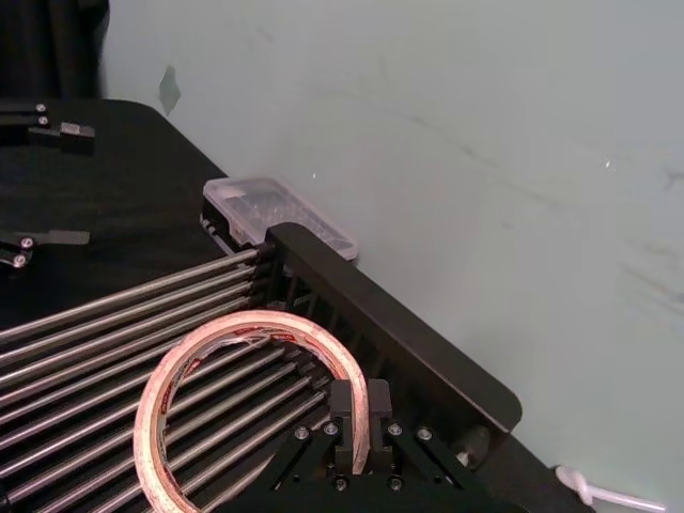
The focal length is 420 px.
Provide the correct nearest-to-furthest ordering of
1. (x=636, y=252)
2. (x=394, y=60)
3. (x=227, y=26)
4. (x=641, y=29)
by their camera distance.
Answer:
(x=641, y=29) < (x=636, y=252) < (x=394, y=60) < (x=227, y=26)

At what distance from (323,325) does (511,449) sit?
17.7cm

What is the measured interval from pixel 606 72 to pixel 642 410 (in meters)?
0.215

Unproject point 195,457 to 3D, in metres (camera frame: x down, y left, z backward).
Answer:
(0.116, 0.089, -0.249)

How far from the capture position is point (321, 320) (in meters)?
0.321

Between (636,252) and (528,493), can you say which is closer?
(636,252)

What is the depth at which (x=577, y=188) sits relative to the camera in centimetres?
27.0

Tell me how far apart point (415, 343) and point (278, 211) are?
22.7 centimetres

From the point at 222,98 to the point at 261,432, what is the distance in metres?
0.445

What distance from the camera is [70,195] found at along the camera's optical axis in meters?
0.451

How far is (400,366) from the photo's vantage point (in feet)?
0.879

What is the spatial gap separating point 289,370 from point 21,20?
82.6cm

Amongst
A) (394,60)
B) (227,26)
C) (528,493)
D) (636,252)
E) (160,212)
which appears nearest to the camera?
(636,252)

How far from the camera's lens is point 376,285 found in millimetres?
304

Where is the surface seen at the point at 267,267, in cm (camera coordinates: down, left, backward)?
(0.4, 6.1, -33.5)

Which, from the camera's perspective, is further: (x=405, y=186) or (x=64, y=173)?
(x=64, y=173)

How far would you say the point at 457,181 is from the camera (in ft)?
1.085

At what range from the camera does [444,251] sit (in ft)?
1.169

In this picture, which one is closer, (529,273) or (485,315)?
(529,273)

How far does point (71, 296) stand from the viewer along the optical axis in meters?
0.339

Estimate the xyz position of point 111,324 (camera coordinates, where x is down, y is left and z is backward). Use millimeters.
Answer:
(38, 143, -257)

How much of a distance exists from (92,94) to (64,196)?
529 mm

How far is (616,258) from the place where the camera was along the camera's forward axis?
26.4 cm
